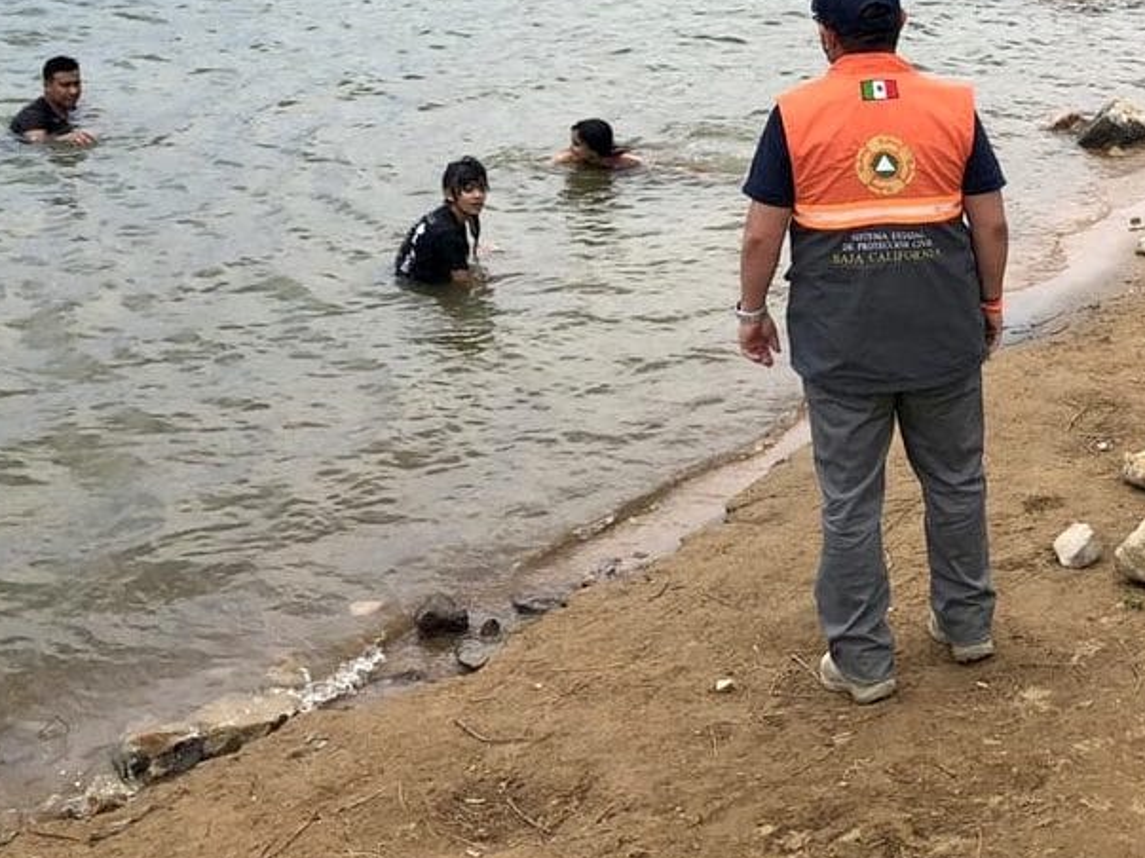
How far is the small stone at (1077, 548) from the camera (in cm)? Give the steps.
Opposite edges: (1051, 546), (1103, 546)
Physical size ≈ 19.9 cm
Size in the image = 1103 - 1051 = 52 px
Focal length ≈ 1620 px
Depth = focal length · physical size / size in the image = 1620 · 19.9 / 52 = 620.0 cm
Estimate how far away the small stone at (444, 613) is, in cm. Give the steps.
Opposite edges: (412, 617), (470, 617)
Physical size ≈ 25.6 cm
Size in the image = 470 - 412 = 58 px
Depth = focal length · physical size / size in the image = 1620 · 25.6 / 58 = 715.0 cm
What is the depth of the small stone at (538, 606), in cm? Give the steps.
Opposite edges: (512, 608), (566, 603)
Physical size ≈ 24.4 cm
Size in the image = √((566 - 512)² + (608 - 603)²) = 54 px
Depth = focal length · physical size / size in the image = 1620 · 24.4 / 54 = 732.0 cm
